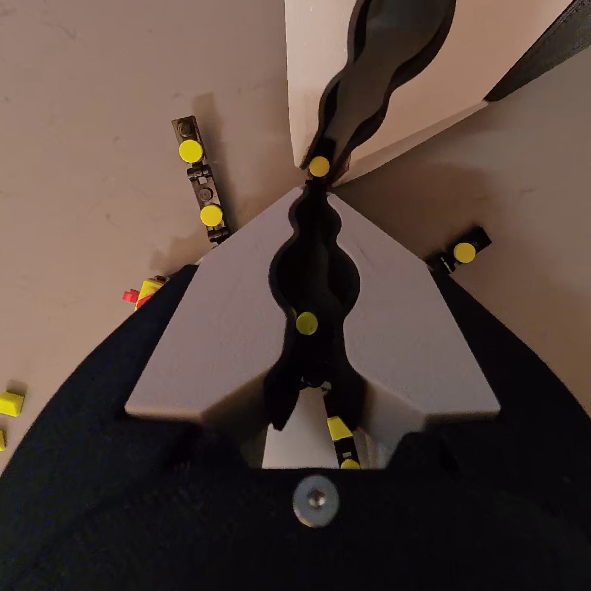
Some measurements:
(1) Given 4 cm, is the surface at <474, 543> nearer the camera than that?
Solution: No
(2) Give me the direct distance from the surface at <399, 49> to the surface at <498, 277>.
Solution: Measured in 3D, the distance from the surface at <399, 49> to the surface at <498, 277> is 10.2 cm.
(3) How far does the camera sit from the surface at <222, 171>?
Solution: From the viewpoint of this photo, the surface at <222, 171> is 15.2 cm away.
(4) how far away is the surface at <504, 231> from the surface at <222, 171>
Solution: The direct distance between the surface at <222, 171> and the surface at <504, 231> works out to 11.8 cm.
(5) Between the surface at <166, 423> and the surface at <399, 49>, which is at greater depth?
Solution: In this photo, of the surface at <166, 423> and the surface at <399, 49>, the more distant one is the surface at <399, 49>.
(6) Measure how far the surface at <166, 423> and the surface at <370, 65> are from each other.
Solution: Taking depth into account, the surface at <166, 423> and the surface at <370, 65> are 14.2 cm apart.
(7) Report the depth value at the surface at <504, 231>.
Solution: In this image, the depth of the surface at <504, 231> is roughly 15.4 cm.
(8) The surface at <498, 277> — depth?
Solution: In camera coordinates, the surface at <498, 277> has a depth of 15.8 cm.
